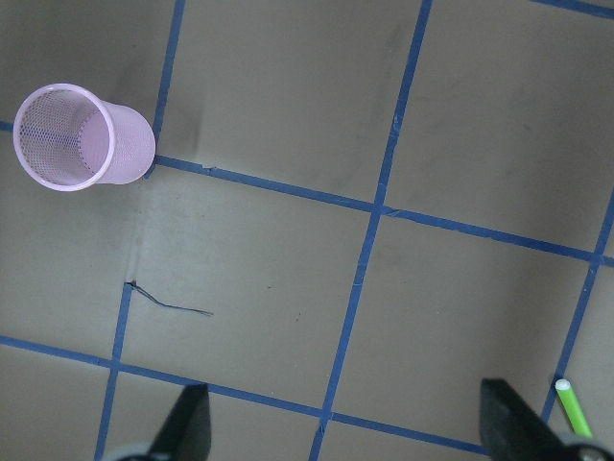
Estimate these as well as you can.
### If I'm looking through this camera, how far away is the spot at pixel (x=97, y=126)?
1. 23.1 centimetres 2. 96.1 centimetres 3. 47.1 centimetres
3

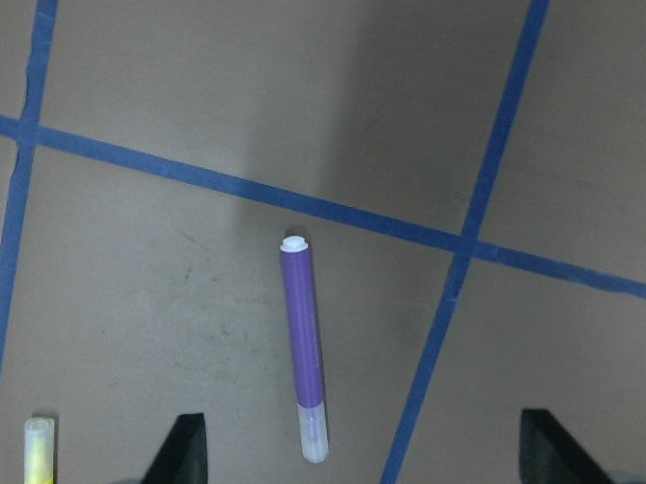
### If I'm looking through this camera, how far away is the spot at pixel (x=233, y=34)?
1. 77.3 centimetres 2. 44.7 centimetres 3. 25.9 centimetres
3

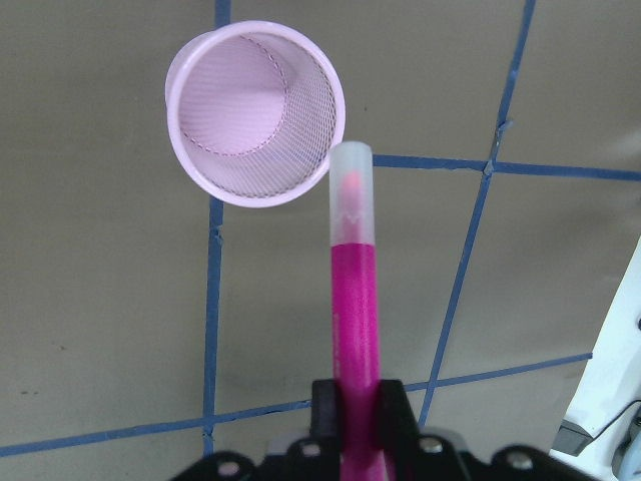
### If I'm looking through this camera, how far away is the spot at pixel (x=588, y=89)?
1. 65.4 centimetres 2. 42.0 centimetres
2

